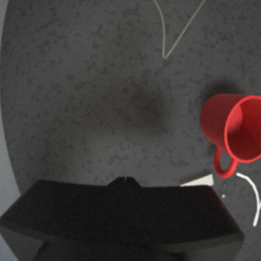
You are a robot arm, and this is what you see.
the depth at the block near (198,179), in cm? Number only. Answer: 24
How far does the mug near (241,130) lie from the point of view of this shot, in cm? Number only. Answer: 22
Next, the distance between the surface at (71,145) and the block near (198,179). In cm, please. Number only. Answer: 22
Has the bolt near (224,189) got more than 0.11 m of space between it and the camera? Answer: Yep.
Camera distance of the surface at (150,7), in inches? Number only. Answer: 8
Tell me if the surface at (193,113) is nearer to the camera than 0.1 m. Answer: Nope.
